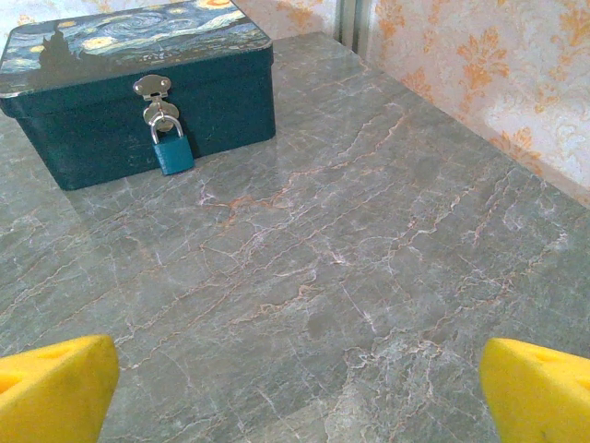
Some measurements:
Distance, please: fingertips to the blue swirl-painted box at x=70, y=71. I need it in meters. 0.230 m
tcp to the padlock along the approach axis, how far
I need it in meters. 0.184 m
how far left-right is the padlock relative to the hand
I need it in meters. 0.091 m to the left
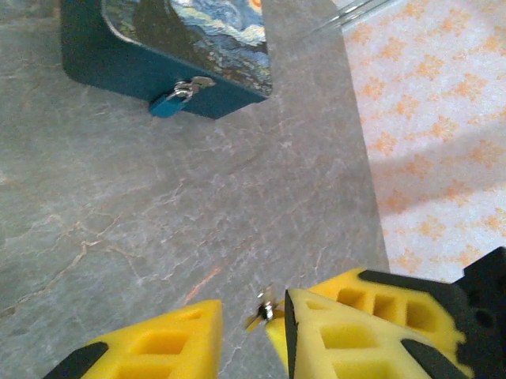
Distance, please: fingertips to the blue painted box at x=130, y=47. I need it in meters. 0.185 m
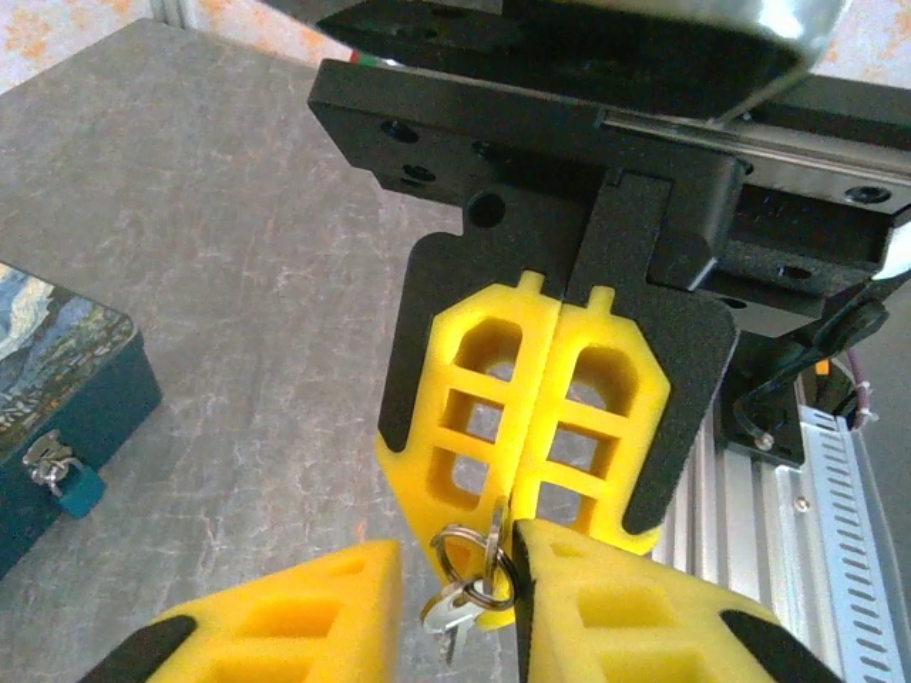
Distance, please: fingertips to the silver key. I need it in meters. 0.016 m
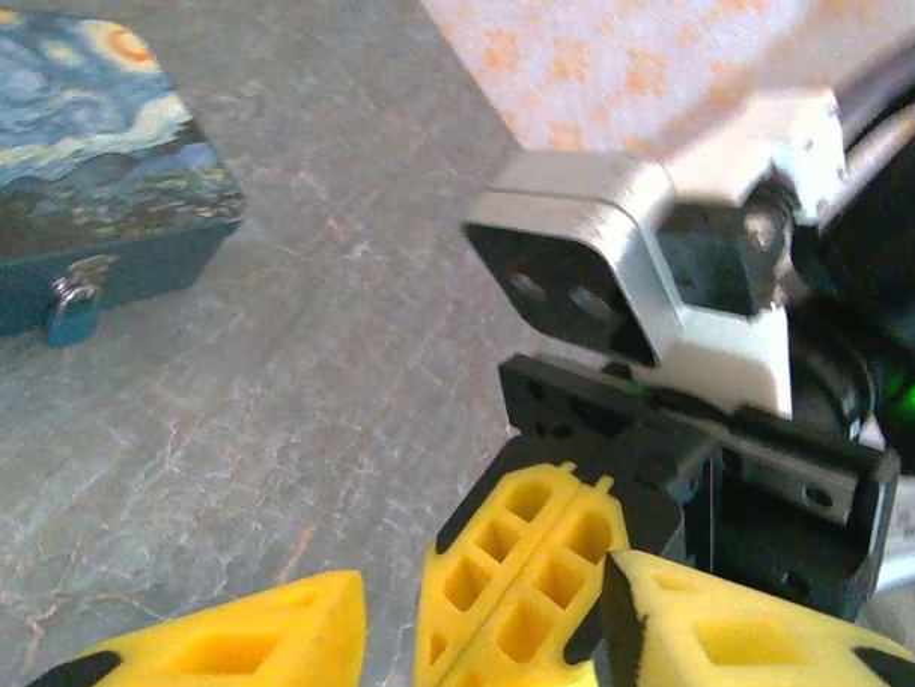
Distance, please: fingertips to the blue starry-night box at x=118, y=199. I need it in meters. 0.270 m
